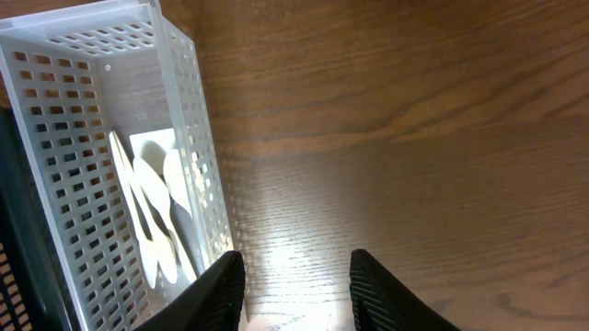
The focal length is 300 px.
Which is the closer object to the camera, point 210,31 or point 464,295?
point 210,31

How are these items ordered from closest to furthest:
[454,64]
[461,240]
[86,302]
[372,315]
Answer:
1. [372,315]
2. [86,302]
3. [454,64]
4. [461,240]

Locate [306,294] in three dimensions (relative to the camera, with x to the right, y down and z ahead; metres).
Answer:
(0.016, 0.145, 0.331)

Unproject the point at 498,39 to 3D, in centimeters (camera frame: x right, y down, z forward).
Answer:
(18.9, -11.4, 27.1)

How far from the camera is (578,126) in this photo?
0.281 m

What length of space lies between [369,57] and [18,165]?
37.0 centimetres

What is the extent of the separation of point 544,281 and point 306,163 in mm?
282

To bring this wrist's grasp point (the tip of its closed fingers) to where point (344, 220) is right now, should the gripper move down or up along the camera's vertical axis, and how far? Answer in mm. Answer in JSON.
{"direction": "down", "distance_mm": 24}

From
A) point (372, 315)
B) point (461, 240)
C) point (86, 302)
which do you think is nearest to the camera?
point (372, 315)

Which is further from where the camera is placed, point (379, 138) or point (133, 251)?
point (133, 251)

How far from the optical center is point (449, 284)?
319 millimetres

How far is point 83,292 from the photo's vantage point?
0.819 ft

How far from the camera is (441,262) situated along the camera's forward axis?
0.315 metres

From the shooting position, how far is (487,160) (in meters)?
0.292

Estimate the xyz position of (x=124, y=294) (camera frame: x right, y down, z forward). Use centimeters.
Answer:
(-16.8, 13.1, 29.8)

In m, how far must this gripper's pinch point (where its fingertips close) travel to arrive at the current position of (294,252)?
0.235

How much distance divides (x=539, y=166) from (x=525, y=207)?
0.043 m

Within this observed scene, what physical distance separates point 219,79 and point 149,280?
22.8 cm

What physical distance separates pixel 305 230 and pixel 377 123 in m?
0.132

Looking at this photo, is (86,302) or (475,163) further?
(475,163)

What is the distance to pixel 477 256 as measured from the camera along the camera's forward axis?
1.021 ft

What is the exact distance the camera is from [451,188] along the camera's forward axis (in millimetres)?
299

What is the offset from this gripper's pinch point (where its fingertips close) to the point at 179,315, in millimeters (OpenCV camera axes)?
(-21, -6, -38)

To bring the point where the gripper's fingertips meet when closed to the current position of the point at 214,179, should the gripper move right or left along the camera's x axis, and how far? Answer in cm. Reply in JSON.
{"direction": "left", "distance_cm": 7.5}

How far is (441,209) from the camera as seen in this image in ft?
0.998

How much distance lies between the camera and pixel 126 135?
0.302 meters

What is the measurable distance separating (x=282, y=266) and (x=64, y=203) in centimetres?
21.0
